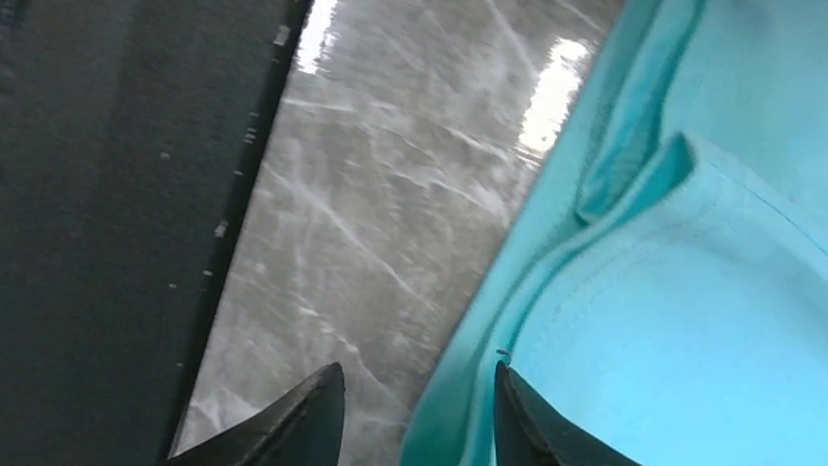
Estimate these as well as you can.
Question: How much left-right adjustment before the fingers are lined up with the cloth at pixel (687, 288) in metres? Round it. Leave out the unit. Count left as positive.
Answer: -0.07

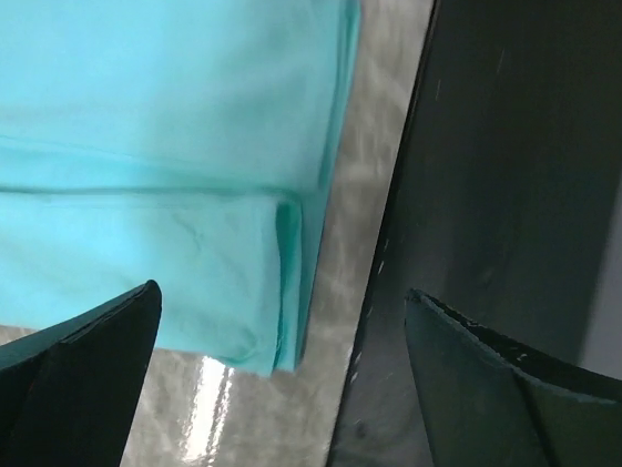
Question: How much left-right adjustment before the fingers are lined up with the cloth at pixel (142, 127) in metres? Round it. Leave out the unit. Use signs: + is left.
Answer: 0.09

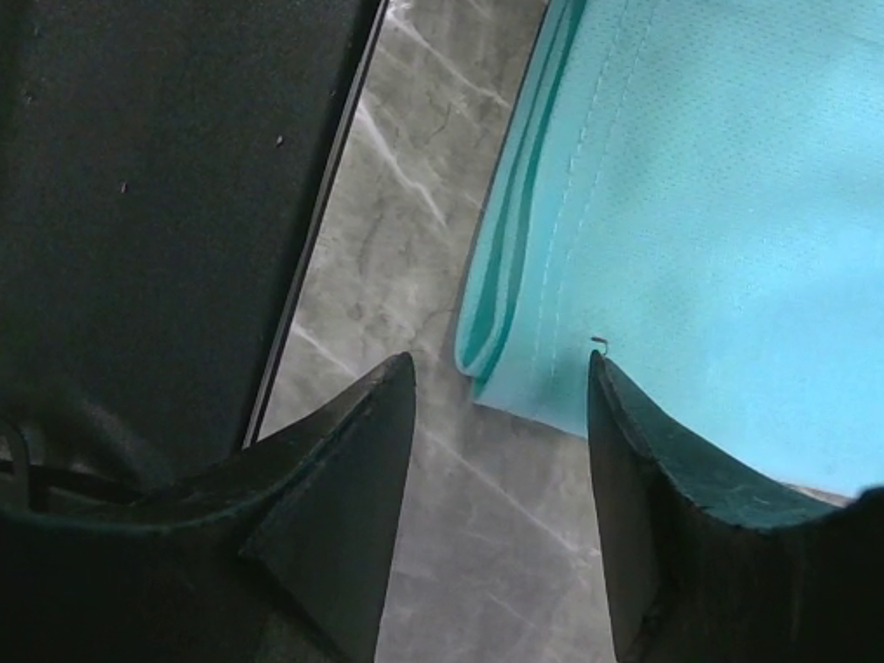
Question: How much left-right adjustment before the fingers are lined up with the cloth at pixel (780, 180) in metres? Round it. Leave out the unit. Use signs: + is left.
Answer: -0.07

